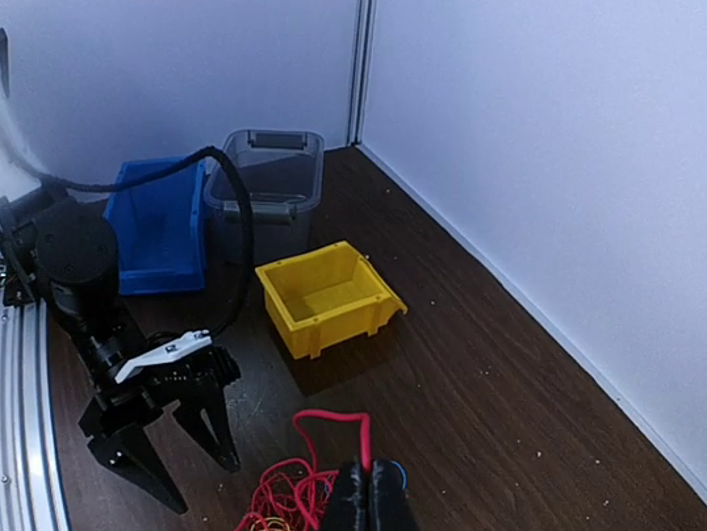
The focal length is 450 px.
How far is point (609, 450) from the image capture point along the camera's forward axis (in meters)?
0.495

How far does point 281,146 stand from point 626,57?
590mm

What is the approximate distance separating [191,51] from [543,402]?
861mm

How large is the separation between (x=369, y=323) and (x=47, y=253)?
43.3cm

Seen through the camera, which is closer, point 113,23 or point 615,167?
point 615,167

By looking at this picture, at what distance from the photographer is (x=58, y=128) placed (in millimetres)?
711

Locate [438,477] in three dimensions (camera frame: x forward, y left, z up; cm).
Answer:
(46.9, -9.6, -24.5)

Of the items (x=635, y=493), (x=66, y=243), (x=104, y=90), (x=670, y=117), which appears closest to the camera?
(x=66, y=243)

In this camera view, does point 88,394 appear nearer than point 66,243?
No

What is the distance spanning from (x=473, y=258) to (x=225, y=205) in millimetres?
429

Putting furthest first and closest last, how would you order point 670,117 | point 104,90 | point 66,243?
point 104,90 > point 670,117 > point 66,243

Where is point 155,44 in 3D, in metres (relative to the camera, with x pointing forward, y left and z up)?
(0.715, 0.377, 0.414)

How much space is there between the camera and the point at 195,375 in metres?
0.252

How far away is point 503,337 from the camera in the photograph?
635 millimetres

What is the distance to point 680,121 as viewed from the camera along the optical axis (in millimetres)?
403

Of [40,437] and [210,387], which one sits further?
[40,437]

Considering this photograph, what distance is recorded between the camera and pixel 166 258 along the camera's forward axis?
692 mm

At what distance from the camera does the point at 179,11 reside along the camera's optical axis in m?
0.697

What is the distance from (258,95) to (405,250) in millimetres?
470

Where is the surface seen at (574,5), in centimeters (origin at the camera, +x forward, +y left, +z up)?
(47.0, -29.4, 34.1)

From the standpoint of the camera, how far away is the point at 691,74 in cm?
36.7

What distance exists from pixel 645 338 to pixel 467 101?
479 millimetres

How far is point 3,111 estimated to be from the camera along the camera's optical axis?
299 millimetres
